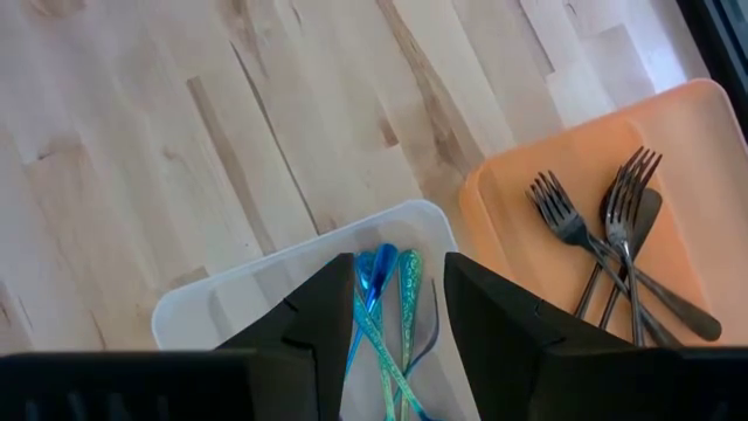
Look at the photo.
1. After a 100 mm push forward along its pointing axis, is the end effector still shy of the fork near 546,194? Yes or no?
Yes.
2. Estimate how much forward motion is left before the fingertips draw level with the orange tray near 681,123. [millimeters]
Something like 227 mm.
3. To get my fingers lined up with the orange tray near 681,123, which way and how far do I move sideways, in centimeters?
About 25.0 cm right.
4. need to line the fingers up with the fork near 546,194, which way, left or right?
Right, as far as I can tell.
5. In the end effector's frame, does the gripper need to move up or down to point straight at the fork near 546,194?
The gripper should go down.
